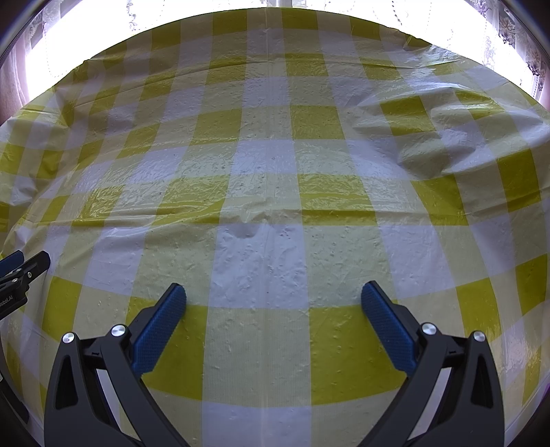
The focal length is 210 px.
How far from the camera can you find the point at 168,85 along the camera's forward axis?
9.44 inches

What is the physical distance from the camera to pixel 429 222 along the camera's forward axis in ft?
0.471

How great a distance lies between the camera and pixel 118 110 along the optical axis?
23.3cm

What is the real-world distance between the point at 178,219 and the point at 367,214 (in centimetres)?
14.2

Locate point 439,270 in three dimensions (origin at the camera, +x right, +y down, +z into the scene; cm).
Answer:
(12.1, 3.2, 11.8)

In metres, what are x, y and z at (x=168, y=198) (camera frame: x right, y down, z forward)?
(-0.088, -0.024, 0.162)

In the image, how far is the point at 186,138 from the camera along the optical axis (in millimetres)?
216

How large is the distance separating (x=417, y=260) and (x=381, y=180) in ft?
0.264

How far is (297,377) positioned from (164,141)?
0.264 m

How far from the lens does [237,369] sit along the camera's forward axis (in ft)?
0.296

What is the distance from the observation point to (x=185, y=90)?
0.238m

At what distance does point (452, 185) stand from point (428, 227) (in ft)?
0.229

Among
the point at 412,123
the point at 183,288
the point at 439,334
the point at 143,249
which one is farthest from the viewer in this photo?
the point at 412,123

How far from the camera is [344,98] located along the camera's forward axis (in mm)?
222

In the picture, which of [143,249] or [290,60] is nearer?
[143,249]

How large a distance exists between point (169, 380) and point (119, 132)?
1.061ft

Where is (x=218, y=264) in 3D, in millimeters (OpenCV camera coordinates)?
(-34, 23, 127)

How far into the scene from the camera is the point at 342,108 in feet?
0.720

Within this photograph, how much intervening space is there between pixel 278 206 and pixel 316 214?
1.09 inches

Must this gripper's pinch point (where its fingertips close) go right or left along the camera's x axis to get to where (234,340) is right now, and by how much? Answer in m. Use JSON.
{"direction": "left", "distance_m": 0.022}

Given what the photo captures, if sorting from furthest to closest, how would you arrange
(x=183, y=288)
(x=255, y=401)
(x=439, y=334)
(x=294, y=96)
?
(x=294, y=96) → (x=183, y=288) → (x=255, y=401) → (x=439, y=334)

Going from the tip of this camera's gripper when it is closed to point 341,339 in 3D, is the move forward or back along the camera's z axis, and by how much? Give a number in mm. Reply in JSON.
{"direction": "back", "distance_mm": 31}

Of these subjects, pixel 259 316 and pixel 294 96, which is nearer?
pixel 259 316

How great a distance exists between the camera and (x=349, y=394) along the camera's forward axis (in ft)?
0.260

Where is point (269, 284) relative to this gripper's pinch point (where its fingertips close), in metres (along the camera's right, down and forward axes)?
(-0.004, -0.003, -0.010)

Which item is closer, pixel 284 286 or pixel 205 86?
pixel 284 286

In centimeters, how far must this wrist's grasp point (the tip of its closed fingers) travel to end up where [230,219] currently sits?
5.5
